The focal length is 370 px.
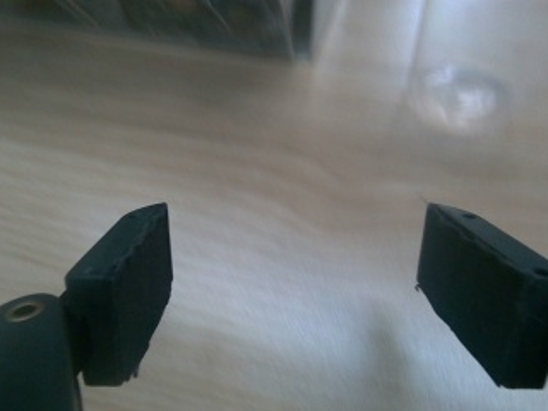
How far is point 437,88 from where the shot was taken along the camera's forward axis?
18.6 cm

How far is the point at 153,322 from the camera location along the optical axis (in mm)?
84

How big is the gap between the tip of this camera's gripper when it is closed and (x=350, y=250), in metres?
0.039

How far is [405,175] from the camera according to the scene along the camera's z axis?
0.159m

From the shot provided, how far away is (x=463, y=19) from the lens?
21.6 cm

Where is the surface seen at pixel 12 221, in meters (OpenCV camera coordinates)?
(-0.113, 0.007, 0.156)

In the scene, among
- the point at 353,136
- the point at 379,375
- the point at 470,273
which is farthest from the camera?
the point at 353,136

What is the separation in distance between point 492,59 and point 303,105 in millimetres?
103

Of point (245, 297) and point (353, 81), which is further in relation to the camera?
point (353, 81)

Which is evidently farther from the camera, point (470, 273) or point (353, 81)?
point (353, 81)

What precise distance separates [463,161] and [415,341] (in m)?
0.082

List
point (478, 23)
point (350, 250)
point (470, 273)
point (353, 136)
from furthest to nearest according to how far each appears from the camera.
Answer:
point (478, 23) → point (353, 136) → point (350, 250) → point (470, 273)

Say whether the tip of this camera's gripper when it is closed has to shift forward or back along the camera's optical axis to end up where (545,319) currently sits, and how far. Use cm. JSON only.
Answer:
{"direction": "back", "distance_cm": 4.5}

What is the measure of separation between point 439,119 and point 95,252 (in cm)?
16.0

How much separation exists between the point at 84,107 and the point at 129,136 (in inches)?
1.46

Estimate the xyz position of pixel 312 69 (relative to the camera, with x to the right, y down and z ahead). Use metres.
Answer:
(0.020, -0.073, 0.200)

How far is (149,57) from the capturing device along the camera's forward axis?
21.3cm

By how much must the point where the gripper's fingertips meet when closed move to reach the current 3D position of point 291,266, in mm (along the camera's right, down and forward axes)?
(1, 16, 27)

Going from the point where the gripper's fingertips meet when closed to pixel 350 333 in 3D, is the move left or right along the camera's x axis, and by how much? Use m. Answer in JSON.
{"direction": "right", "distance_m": 0.020}

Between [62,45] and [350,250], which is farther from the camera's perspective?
[62,45]

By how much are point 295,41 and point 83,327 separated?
171 millimetres

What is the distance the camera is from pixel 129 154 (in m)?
0.174

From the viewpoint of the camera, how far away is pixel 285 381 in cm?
11.9

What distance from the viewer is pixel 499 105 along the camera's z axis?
7.01 inches

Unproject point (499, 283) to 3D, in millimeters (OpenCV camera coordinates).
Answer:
(43, 15, 72)

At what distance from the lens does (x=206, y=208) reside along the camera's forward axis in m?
0.155

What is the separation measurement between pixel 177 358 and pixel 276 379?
0.034m
